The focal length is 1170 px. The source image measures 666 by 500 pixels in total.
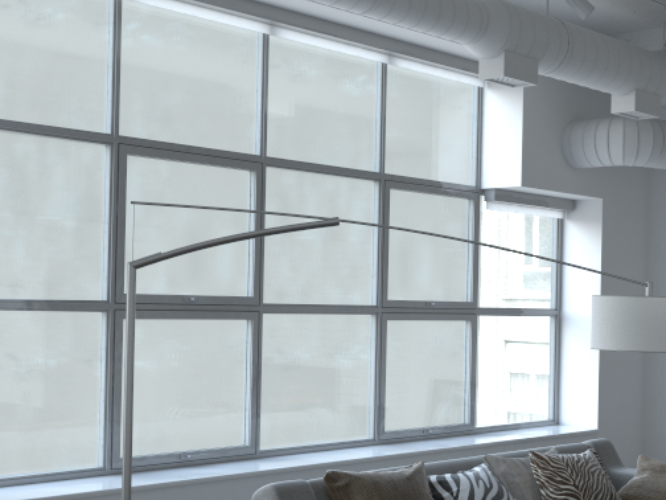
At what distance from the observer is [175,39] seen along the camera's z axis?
2285cm

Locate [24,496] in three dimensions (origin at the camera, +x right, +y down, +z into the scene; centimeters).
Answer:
(-126, 101, 488)

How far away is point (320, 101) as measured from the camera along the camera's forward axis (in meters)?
25.9

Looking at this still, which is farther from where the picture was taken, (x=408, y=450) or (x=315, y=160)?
(x=315, y=160)

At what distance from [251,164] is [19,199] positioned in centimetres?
1399

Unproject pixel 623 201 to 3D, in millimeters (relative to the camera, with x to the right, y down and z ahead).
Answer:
(2022, -338, 8064)

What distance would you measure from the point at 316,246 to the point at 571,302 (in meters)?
17.2

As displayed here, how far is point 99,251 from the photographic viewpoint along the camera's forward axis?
20876 mm

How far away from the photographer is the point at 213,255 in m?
23.2

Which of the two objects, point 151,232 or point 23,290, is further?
point 151,232

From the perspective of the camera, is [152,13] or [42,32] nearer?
[42,32]

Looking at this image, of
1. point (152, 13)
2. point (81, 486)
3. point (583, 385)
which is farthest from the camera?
point (152, 13)

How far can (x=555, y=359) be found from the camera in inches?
317

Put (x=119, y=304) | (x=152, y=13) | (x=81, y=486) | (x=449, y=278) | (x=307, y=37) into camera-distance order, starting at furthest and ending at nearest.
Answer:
(x=449, y=278), (x=152, y=13), (x=307, y=37), (x=119, y=304), (x=81, y=486)

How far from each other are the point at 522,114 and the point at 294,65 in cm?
1793

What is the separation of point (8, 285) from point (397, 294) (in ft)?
33.8

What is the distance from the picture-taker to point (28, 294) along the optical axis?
18740 mm

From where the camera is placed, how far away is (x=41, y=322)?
19.8 metres

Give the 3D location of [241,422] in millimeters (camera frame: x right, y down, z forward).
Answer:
(-1799, 3400, 23167)

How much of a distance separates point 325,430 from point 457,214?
6611 mm

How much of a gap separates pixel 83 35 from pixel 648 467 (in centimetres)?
1739

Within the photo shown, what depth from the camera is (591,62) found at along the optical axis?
21.2 ft

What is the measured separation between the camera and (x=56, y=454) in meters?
19.6
